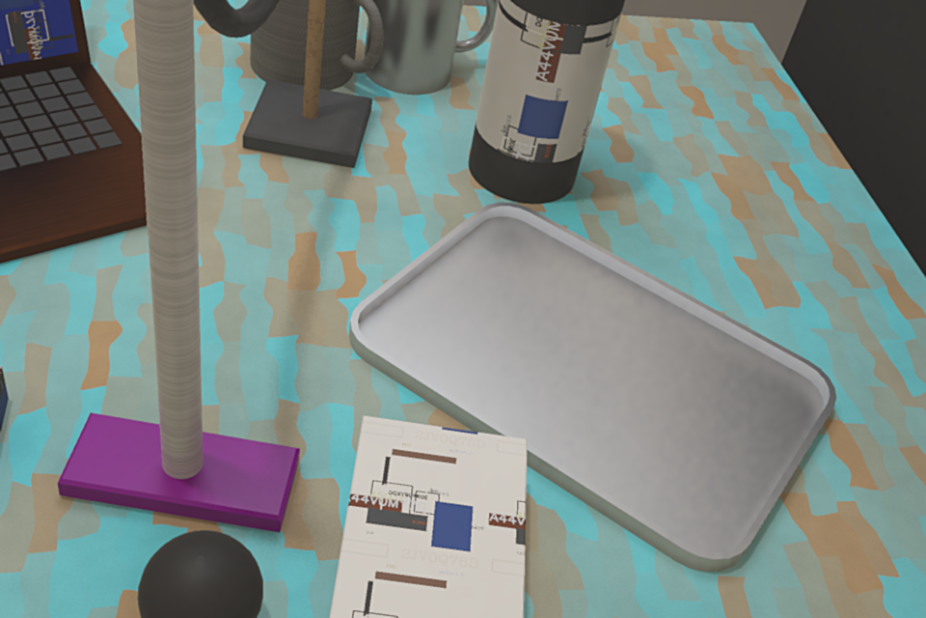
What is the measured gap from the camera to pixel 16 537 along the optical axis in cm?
56.3

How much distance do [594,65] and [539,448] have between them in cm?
28.4

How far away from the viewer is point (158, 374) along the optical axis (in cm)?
53.6

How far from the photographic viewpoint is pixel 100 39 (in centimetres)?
91.6

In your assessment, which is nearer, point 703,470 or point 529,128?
point 703,470

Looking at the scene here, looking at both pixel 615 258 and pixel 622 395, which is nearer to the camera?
pixel 622 395

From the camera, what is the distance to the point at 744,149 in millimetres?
944

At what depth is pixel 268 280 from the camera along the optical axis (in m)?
0.732

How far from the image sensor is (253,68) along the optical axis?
0.914 meters

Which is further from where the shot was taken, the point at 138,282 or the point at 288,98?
the point at 288,98

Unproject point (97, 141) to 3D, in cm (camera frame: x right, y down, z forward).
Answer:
(-26.9, -12.3, 79.3)

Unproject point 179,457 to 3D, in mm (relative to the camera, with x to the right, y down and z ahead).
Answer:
(-151, 79, 574)

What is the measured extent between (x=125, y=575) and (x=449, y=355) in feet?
0.803

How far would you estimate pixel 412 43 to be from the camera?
892mm

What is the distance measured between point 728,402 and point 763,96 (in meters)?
0.418

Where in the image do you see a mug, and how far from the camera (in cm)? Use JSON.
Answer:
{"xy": [288, 42], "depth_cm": 87.2}

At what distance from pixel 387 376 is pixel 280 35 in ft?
1.104

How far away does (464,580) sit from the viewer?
53.9 centimetres
